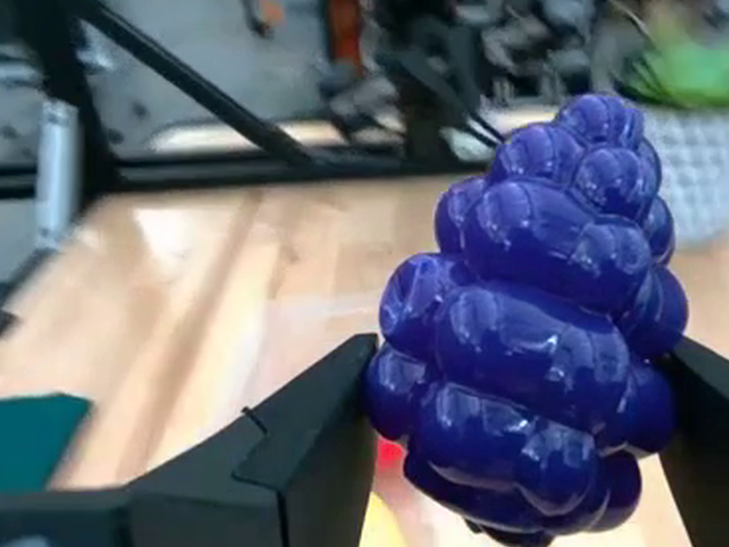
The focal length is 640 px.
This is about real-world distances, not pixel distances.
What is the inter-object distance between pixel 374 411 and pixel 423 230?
53.1cm

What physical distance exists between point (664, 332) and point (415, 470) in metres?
0.04

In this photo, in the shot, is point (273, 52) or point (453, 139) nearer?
point (453, 139)

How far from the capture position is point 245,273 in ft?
1.93

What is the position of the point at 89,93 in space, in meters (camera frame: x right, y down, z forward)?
(-0.279, -0.186, 0.695)

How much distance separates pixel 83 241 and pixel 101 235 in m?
0.02

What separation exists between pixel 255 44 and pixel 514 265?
12.245 feet

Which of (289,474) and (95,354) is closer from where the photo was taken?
(289,474)

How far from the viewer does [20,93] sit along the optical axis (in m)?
3.01

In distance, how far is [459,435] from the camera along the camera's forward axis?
86mm

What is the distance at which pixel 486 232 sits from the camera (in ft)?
0.30

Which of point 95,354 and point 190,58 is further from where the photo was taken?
point 190,58

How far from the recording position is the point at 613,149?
0.10m

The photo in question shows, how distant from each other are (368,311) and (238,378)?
11.3 centimetres

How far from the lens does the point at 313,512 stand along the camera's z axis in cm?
6.9

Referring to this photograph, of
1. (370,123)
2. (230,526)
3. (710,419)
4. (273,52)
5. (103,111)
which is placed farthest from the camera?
(273,52)

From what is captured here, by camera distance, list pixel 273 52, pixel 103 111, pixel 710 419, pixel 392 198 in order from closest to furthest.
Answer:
pixel 710 419 → pixel 392 198 → pixel 103 111 → pixel 273 52

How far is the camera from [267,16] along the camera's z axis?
3531mm

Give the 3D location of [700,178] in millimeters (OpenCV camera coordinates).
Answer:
(282, -79, 503)

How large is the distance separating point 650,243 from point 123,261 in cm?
59.4

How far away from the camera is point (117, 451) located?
431 mm

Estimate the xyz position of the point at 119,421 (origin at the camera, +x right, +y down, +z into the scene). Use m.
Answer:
(-0.160, 0.098, 0.454)

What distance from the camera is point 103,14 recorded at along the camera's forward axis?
2.107 feet
